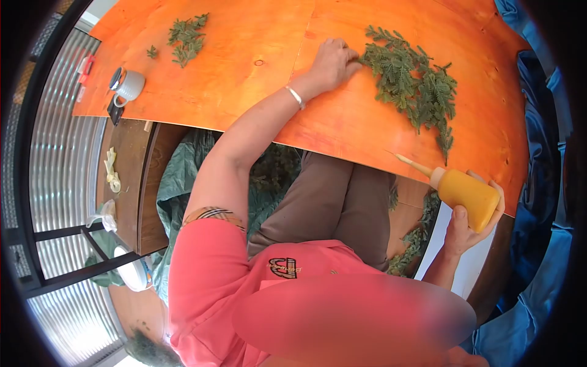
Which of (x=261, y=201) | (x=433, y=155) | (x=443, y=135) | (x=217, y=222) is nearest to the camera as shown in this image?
(x=217, y=222)

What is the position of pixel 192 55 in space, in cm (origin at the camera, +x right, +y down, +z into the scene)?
(-26.3, -33.0, 37.3)

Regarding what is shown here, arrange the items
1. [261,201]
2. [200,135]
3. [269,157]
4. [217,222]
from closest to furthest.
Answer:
[217,222]
[200,135]
[261,201]
[269,157]

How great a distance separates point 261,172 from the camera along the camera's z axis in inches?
29.97

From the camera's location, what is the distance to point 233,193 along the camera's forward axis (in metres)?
0.24

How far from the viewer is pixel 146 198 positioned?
0.45m

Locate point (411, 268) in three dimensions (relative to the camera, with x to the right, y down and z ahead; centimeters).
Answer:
(59.3, 43.5, 71.0)

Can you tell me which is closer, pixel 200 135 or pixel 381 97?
pixel 381 97

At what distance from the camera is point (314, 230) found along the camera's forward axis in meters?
0.41

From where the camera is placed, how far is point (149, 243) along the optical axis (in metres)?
0.48

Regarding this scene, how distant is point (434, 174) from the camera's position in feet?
0.63

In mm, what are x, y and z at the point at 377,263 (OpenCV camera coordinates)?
(202, 197, 376)

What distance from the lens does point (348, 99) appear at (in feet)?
1.08

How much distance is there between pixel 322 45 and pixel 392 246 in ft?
2.92

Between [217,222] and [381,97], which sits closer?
[217,222]

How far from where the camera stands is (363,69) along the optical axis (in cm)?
32.5

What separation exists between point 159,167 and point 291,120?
0.44m

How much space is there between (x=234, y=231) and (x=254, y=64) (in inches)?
13.79

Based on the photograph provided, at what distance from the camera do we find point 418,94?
11.16 inches

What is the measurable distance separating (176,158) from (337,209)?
0.48m

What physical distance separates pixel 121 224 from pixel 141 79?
505 mm

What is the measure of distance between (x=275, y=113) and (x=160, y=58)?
530mm

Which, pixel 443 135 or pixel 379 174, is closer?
pixel 443 135
